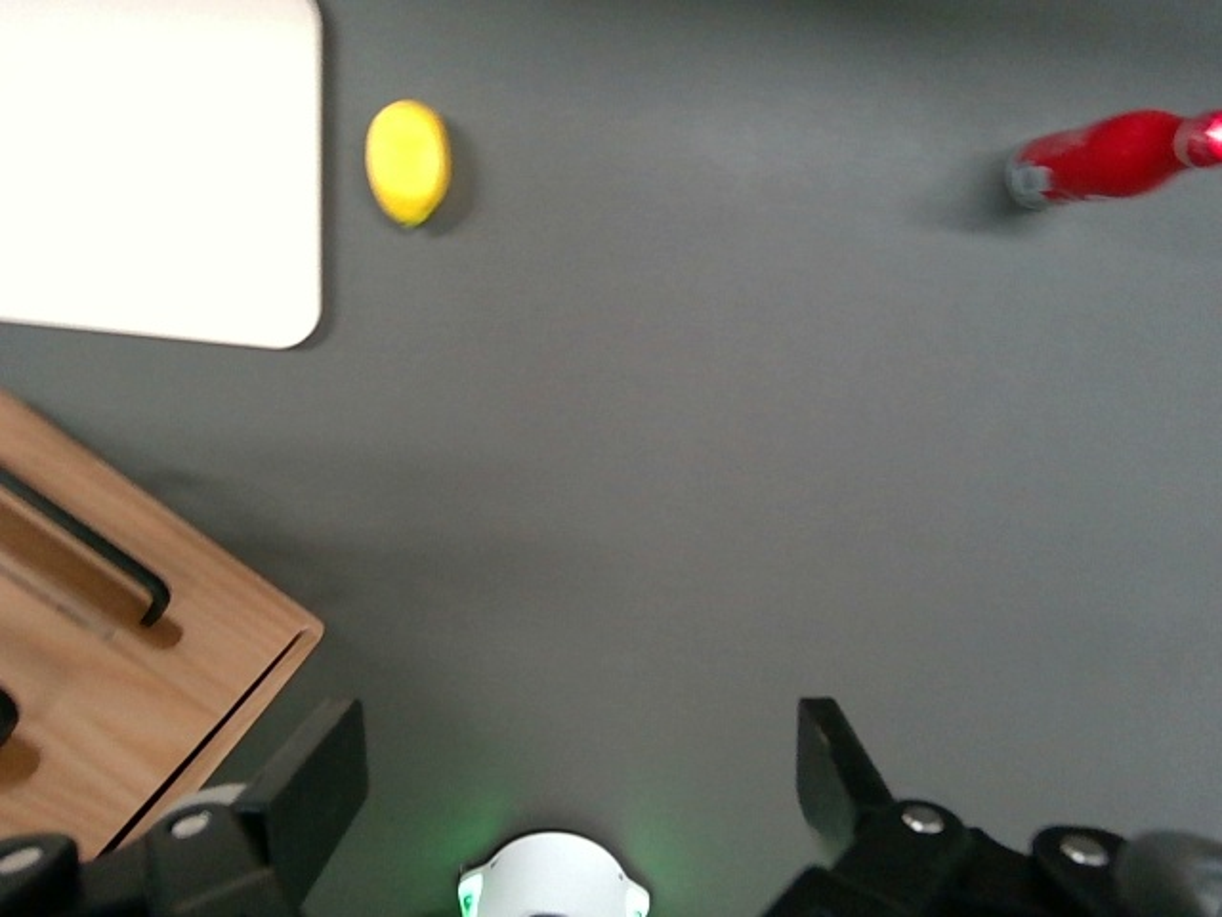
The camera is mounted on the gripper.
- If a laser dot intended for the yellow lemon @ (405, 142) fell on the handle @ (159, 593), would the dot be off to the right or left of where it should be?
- Left
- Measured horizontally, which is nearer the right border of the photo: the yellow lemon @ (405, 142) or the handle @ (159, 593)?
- The yellow lemon
